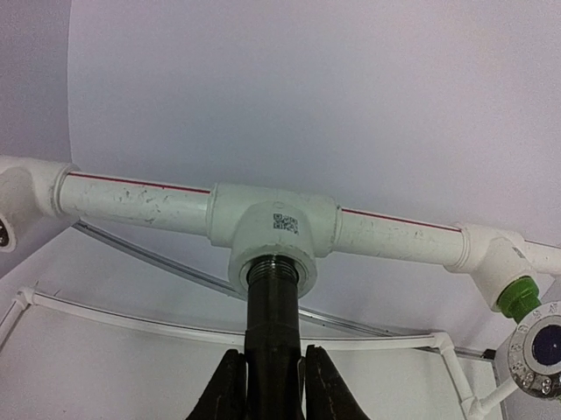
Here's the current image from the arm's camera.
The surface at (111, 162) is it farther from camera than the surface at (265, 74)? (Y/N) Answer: Y
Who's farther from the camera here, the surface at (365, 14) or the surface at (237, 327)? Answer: Probably the surface at (237, 327).
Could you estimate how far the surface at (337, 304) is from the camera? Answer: Approximately 61.1 centimetres.
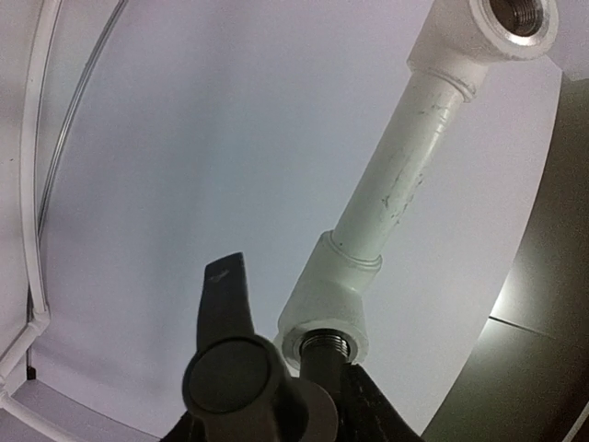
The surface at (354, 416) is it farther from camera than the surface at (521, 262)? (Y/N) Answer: N
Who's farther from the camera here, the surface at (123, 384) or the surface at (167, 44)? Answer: Probably the surface at (123, 384).
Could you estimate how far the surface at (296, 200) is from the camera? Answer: Approximately 51.2 centimetres.
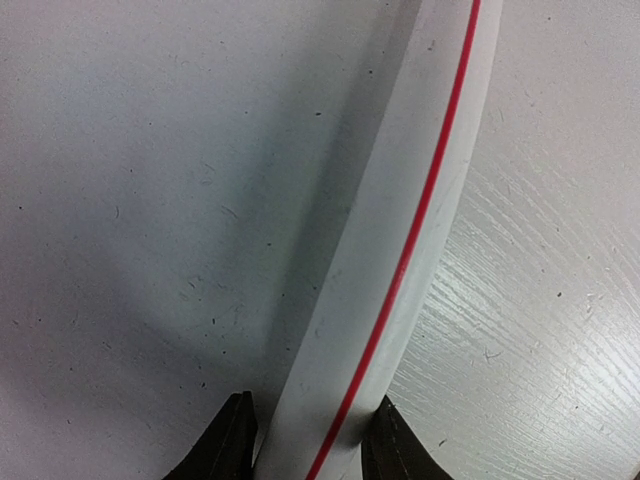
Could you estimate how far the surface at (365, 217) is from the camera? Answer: Approximately 8.8 centimetres.
